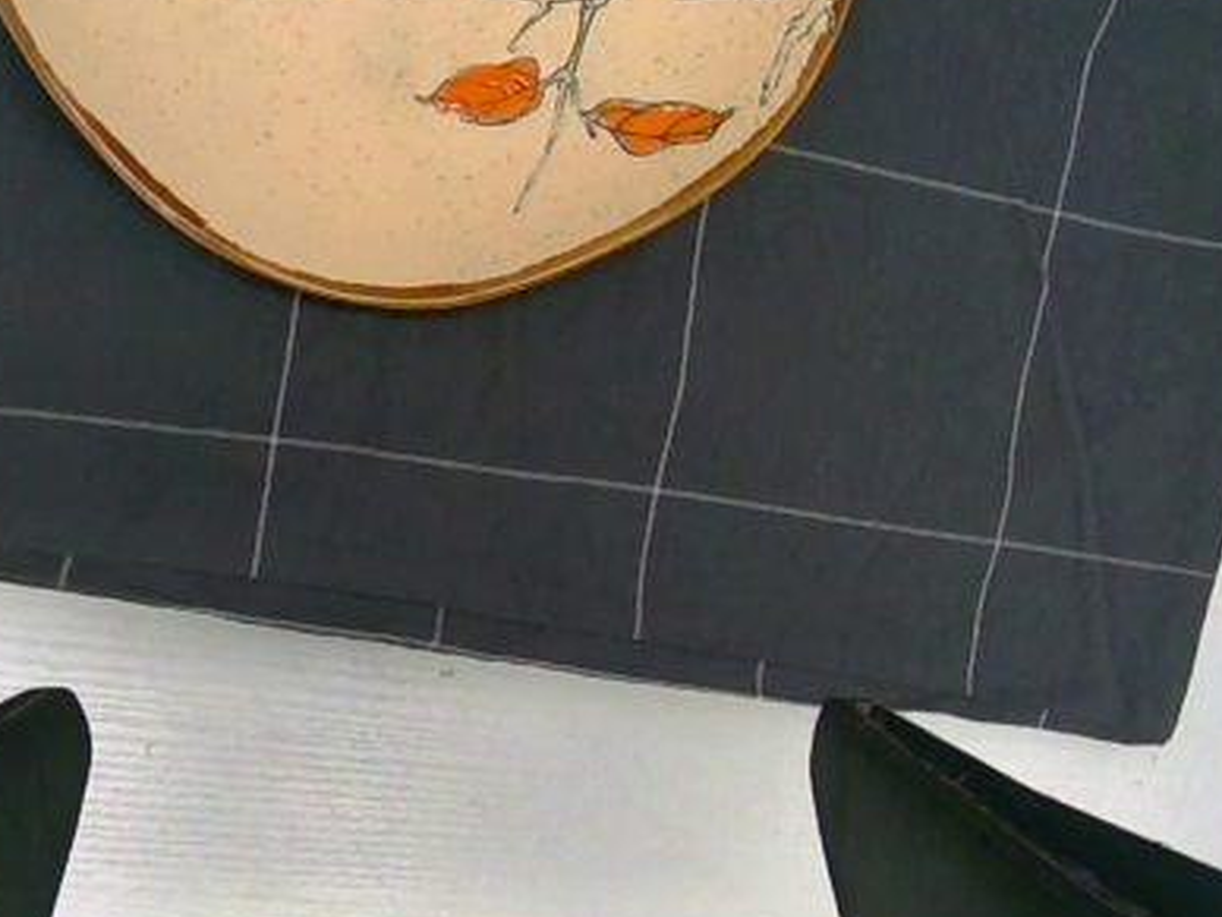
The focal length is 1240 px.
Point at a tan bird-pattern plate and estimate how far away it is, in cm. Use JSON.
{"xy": [414, 23], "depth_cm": 27.5}
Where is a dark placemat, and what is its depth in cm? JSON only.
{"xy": [914, 401], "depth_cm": 32.0}
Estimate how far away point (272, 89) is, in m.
0.270
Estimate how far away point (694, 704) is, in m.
0.327
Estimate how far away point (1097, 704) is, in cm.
34.4
